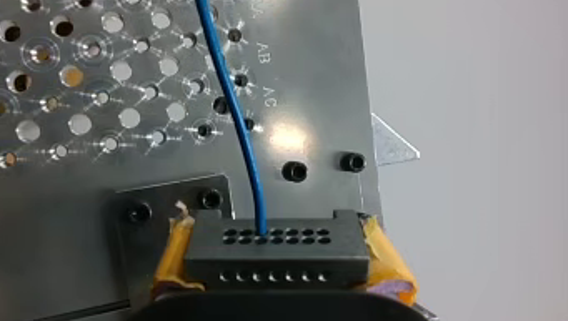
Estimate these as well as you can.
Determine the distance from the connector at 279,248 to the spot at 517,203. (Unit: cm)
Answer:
25.7
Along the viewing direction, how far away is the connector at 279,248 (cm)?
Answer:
11.1
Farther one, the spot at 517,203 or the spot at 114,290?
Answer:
spot at 517,203
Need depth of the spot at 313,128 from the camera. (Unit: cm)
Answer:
23.8
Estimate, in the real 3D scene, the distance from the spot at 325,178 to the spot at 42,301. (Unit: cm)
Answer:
13.6
